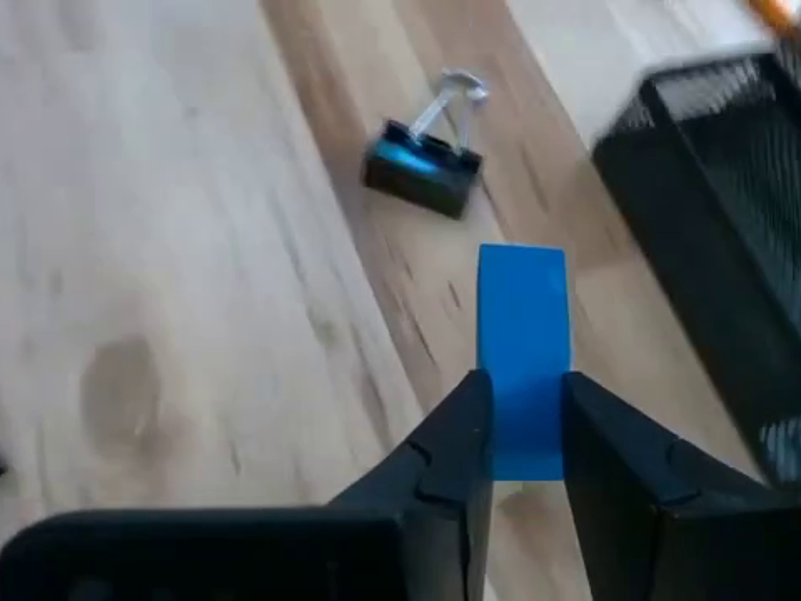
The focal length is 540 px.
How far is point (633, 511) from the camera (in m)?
0.066
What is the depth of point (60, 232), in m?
0.138
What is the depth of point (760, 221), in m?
0.188
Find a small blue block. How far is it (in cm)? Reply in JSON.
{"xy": [523, 318], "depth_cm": 11.0}
